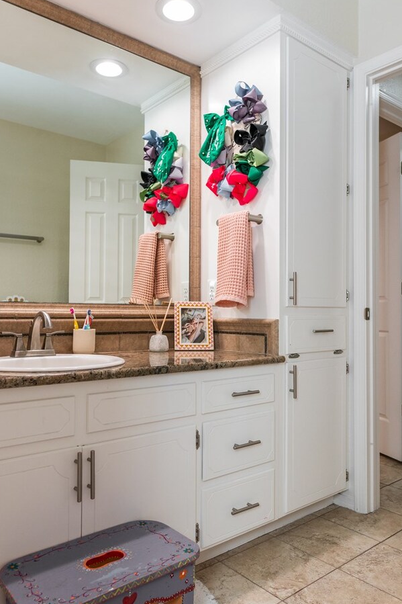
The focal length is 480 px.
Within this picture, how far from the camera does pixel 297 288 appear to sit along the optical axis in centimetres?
222

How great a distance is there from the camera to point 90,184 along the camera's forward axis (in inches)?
87.3

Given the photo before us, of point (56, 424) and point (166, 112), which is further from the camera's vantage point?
point (166, 112)

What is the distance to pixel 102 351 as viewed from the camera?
2.18m

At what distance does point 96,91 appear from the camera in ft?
7.40

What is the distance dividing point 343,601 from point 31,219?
188 cm

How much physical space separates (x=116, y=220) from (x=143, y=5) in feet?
3.10

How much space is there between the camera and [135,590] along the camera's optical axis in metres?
1.27

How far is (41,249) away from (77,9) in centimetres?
110

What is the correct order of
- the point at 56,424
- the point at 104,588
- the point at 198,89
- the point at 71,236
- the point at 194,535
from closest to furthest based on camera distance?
the point at 104,588 < the point at 56,424 < the point at 194,535 < the point at 71,236 < the point at 198,89

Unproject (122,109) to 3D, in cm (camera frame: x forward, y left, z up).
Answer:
(233, 38, 93)

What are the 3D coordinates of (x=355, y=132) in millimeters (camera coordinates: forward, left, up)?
(2473, -796, 872)

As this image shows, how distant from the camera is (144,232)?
2403 millimetres

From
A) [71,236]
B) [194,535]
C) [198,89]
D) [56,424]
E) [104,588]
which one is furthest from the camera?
[198,89]

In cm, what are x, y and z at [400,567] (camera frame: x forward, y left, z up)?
(189, -79, -105)

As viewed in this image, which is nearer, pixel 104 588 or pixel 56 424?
pixel 104 588

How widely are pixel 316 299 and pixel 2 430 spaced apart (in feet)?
4.97

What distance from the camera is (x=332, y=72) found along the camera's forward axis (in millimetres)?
2400

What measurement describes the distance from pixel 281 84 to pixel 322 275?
897 millimetres

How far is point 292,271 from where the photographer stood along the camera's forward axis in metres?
2.20

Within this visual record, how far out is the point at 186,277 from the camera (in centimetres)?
256

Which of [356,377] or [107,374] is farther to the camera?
[356,377]

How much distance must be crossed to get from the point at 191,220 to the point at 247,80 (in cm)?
74
